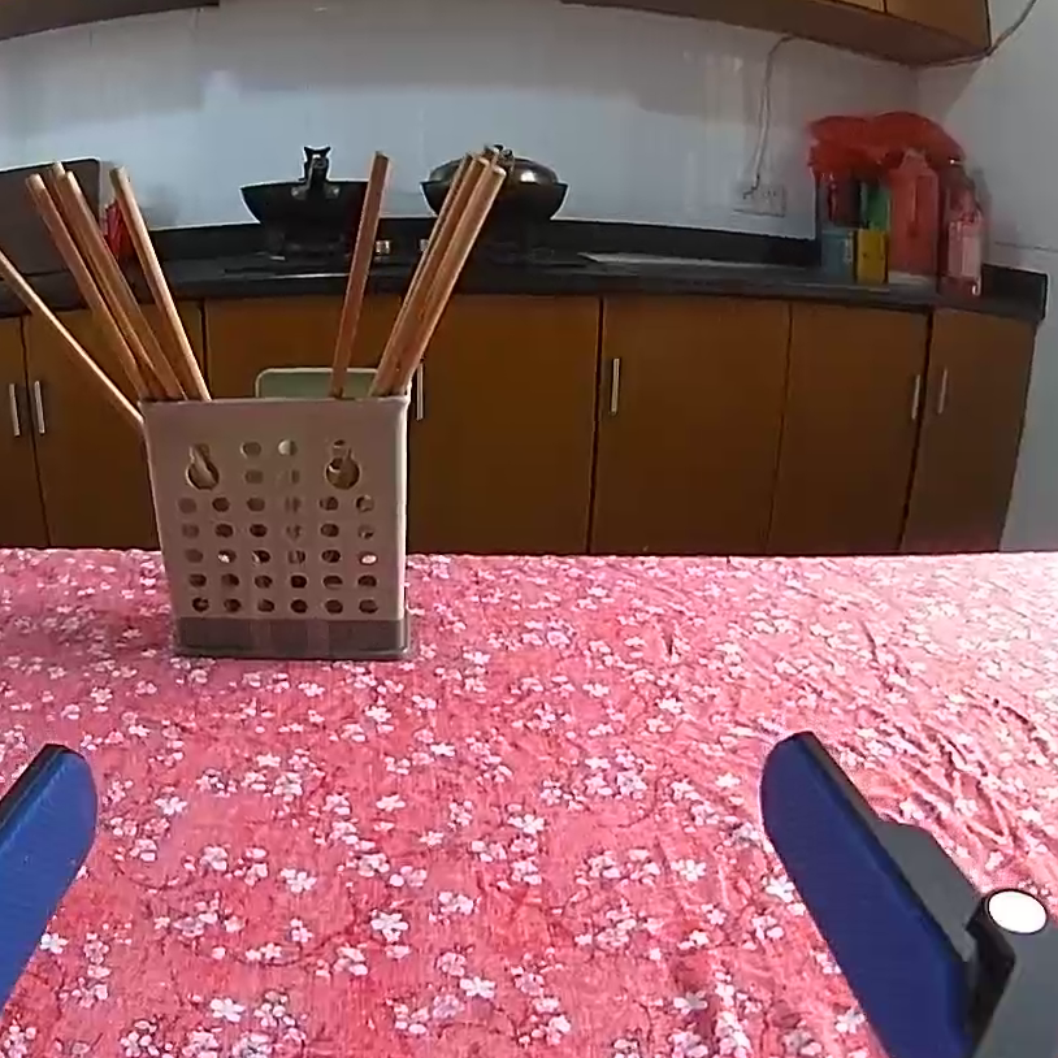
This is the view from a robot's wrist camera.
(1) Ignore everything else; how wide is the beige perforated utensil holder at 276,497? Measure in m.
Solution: Just about 0.125 m.
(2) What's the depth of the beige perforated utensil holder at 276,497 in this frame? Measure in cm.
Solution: The beige perforated utensil holder at 276,497 sits about 38.6 cm away.
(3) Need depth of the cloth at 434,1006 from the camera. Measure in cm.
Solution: 21.7 cm, roughly.
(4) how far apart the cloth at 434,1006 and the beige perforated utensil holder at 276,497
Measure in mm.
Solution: I get 246 mm.
